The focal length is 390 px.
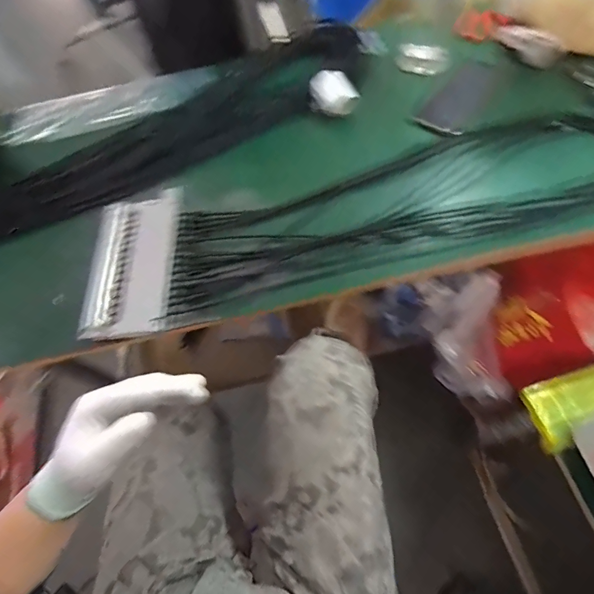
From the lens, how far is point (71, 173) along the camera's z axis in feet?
1.93

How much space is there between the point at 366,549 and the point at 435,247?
14.27 inches

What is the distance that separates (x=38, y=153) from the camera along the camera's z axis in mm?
607

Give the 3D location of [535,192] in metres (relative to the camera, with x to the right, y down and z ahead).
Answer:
(0.310, -0.136, 0.503)

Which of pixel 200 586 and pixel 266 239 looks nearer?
pixel 200 586

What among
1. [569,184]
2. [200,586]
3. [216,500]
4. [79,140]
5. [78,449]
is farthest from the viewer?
[79,140]

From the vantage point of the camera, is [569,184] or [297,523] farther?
[569,184]

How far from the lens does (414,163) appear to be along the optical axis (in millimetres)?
549

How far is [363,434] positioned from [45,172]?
0.60 meters

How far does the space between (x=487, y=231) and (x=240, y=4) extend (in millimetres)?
531

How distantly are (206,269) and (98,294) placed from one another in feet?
0.46

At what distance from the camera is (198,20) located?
70.2 cm

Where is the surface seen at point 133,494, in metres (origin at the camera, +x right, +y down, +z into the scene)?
(-0.232, 0.280, 0.546)

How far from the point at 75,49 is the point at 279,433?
2.51m

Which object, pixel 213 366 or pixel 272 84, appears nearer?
pixel 272 84

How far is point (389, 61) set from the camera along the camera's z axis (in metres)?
0.63

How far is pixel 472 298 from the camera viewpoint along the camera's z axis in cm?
72.8

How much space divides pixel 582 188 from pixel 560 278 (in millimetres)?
155

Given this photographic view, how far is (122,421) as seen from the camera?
30.1 cm

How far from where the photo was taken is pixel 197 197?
21.73 inches

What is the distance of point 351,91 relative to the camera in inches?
23.23

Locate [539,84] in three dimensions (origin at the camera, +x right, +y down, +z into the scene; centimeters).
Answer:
(36.9, -32.4, 58.8)

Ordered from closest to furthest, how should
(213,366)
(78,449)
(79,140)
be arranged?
(78,449), (79,140), (213,366)
